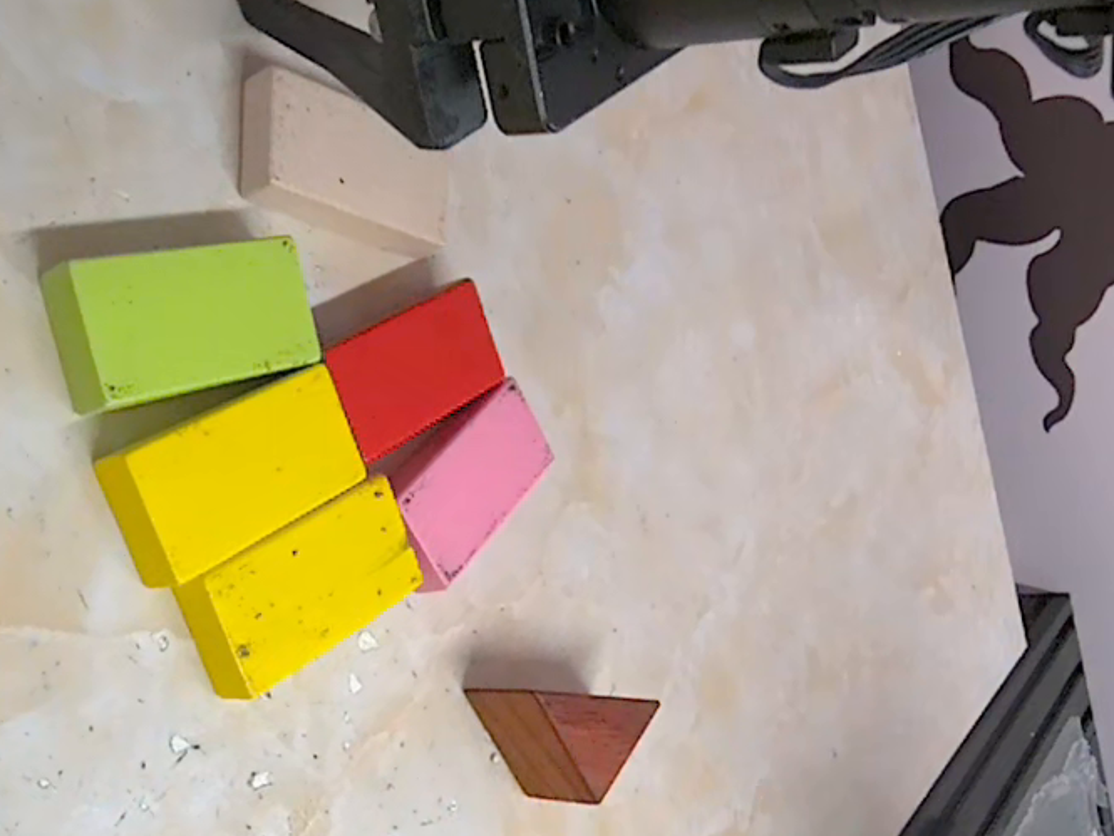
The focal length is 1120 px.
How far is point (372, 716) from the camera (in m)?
0.30
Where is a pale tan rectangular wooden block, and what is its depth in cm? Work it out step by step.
Position in the image: (335, 173)
Edge pixels: (238, 123), (445, 200)
Size in pixels = sqrt((445 - 238)**2 + (200 - 123)**2) = 221 px
Real size ~ 6.1 cm
Depth = focal length * real size / size in pixels = 1120 * 6.1 / 221 = 30.9 cm
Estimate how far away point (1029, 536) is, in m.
0.71
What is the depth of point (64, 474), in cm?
24.5
